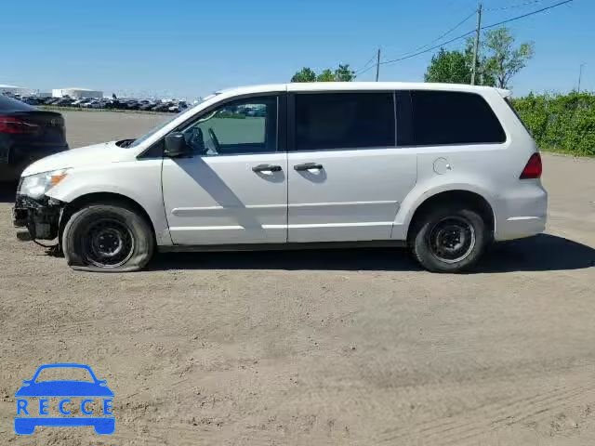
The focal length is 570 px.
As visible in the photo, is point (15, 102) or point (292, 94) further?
point (15, 102)

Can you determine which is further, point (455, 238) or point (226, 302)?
point (455, 238)

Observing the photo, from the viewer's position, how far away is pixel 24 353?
3816 millimetres

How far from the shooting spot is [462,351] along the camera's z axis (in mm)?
4086

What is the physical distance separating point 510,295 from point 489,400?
6.93 feet

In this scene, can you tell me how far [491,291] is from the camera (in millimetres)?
5418

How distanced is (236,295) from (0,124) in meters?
5.45

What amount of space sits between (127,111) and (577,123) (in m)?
66.6

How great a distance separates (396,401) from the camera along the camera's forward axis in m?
3.38

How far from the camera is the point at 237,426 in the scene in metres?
3.09

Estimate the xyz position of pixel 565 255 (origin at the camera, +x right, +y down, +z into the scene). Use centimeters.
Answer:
(323, 40, 681)

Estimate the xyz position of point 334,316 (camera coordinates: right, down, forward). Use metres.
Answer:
(0.30, 0.77, 4.68)

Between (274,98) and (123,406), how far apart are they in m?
3.39

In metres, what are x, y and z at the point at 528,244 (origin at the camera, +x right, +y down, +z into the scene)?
(2.97, 0.28, 7.28)

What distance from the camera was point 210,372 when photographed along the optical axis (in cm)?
368

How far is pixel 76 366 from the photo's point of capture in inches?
144

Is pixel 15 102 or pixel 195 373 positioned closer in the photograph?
pixel 195 373

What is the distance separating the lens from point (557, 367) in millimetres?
3914

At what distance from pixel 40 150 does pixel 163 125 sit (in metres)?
3.94

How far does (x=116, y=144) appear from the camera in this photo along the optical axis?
6172mm

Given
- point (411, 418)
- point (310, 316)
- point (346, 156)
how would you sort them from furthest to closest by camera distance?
point (346, 156)
point (310, 316)
point (411, 418)

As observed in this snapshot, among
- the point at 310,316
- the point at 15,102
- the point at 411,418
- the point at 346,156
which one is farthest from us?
the point at 15,102

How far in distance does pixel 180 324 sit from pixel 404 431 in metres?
2.02
